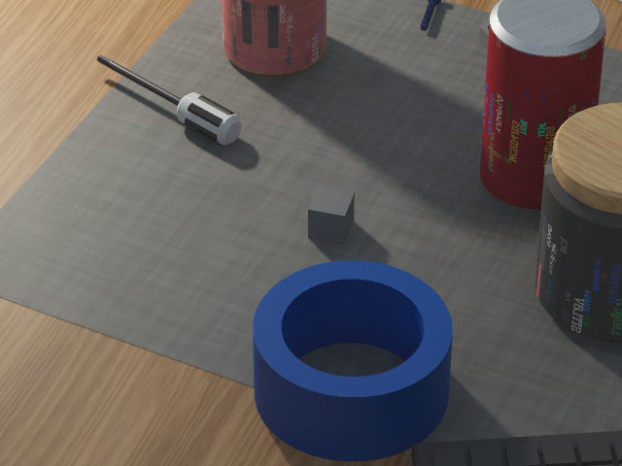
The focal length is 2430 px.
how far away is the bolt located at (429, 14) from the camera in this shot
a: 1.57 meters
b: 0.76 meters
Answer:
a
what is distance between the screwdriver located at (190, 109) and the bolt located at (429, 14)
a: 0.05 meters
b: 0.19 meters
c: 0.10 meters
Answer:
b
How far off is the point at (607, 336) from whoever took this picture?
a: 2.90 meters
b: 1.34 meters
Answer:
b
